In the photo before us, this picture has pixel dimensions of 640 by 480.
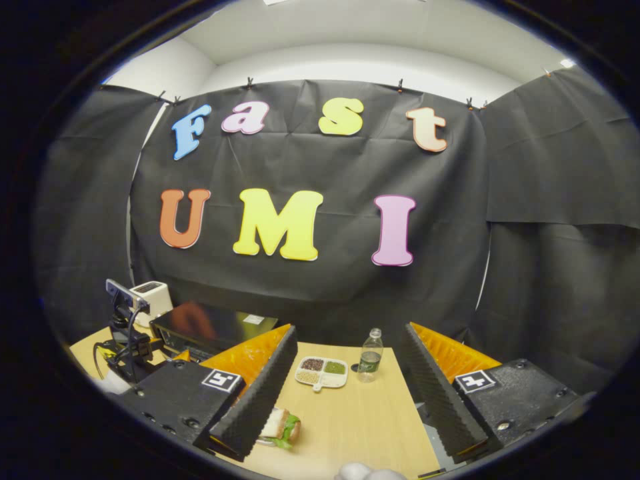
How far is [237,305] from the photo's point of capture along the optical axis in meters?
0.831

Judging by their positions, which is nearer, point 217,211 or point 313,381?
point 313,381

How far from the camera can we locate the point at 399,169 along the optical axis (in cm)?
77.1

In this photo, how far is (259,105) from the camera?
31.89 inches

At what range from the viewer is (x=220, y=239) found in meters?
0.828

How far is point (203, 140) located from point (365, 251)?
942 mm

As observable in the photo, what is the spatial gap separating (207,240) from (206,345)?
546mm

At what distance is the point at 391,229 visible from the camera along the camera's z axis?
2.515 feet

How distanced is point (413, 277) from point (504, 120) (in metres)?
0.965

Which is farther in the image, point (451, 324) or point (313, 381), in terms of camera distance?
point (451, 324)

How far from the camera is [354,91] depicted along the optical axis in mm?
792

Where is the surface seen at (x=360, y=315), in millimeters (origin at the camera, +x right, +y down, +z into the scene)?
(154, 344, 794)

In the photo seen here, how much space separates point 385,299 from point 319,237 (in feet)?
1.245

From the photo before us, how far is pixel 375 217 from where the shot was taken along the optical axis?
2.560 ft

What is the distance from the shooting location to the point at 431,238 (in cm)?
75.8

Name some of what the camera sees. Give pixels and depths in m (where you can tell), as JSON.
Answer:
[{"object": "sandwich", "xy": [281, 427]}, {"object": "divided snack tray", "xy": [321, 372], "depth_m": 0.541}]

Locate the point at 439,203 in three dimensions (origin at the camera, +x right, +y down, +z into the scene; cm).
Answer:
(47.5, -17.0, 74.9)

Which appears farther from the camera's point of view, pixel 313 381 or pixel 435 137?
pixel 435 137
